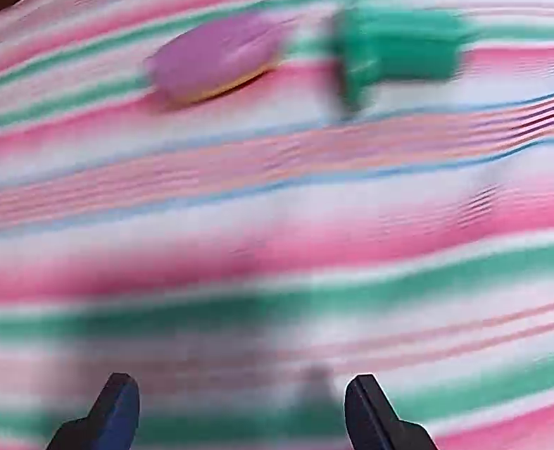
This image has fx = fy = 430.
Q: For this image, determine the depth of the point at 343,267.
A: 0.165 m
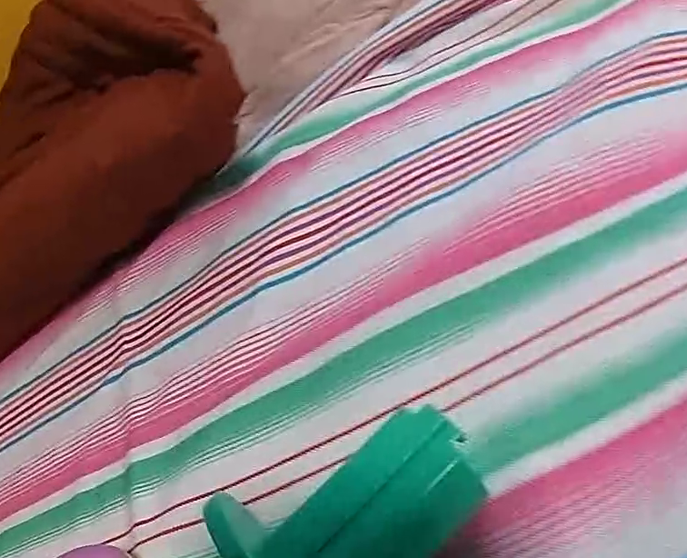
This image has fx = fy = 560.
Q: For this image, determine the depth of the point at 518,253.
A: 0.174 m
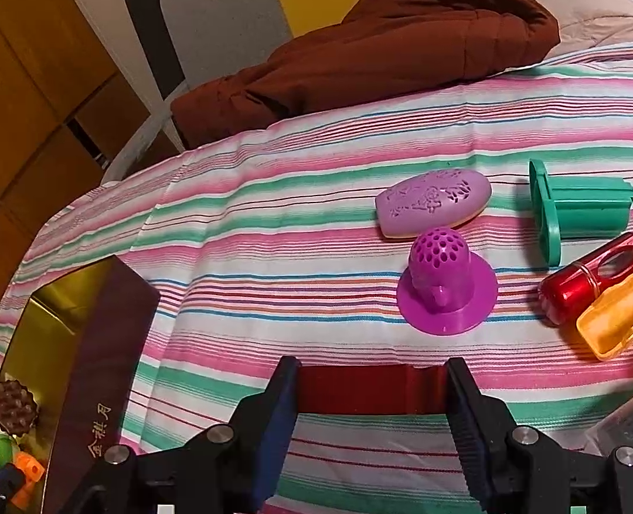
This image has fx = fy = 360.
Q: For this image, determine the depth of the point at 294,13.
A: 0.740 m
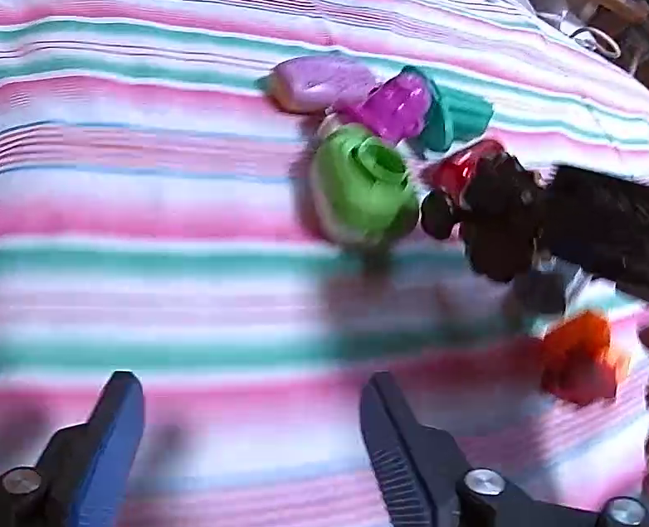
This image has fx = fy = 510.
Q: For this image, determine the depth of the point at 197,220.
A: 0.232 m
